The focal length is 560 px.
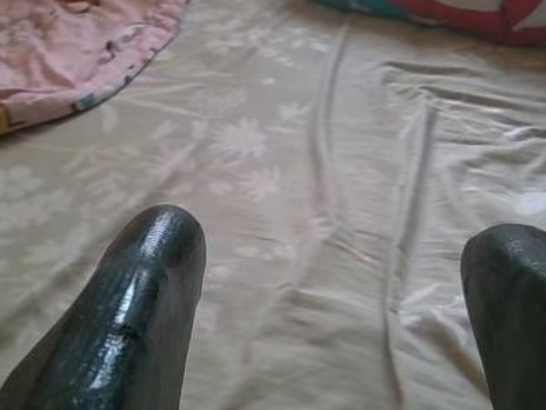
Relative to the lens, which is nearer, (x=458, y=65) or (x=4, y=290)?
(x=4, y=290)

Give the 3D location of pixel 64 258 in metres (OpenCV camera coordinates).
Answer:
(-0.227, 0.059, 0.603)

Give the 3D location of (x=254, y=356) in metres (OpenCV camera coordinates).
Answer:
(-0.018, 0.137, 0.496)

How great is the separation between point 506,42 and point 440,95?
8.28 inches

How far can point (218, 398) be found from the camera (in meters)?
0.467

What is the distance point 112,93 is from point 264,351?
0.534 m

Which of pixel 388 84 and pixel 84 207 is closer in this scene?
pixel 84 207

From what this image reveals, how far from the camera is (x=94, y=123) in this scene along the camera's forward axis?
80.9 cm

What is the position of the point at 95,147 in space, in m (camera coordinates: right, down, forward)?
(-0.244, -0.079, 0.765)

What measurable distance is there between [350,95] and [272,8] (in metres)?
0.364

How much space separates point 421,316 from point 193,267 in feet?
1.485

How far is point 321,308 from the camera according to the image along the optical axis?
0.533 metres

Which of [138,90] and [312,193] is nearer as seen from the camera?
[312,193]

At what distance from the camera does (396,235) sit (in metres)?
0.609

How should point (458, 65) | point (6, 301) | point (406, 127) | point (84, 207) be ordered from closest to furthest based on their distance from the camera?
1. point (6, 301)
2. point (84, 207)
3. point (406, 127)
4. point (458, 65)

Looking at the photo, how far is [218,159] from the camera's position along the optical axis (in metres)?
0.738

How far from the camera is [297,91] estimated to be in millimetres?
862

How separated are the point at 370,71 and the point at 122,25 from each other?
46.5 centimetres

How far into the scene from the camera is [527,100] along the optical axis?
0.814 metres

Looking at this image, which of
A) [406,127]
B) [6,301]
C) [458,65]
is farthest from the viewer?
[458,65]

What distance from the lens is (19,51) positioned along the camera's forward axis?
0.940 m

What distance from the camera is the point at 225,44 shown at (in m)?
0.990

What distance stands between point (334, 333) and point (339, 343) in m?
0.012
